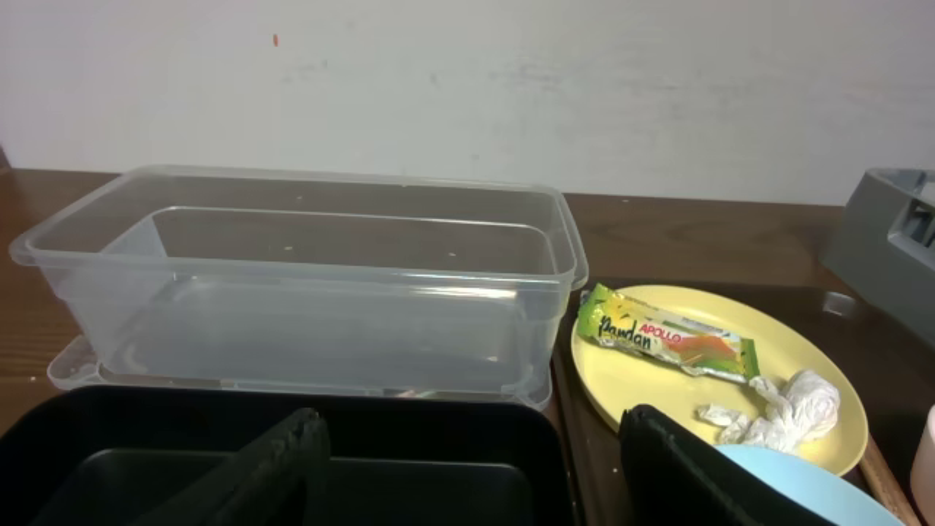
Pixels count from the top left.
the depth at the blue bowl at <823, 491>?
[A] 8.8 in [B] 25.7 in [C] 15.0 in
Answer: A
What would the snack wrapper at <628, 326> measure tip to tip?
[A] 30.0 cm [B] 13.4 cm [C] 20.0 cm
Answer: B
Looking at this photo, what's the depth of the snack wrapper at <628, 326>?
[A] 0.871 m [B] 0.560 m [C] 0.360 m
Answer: C
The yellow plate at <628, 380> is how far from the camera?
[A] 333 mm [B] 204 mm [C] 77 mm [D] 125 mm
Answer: A
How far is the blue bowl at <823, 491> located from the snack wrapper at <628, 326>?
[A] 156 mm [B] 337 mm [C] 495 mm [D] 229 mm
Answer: A
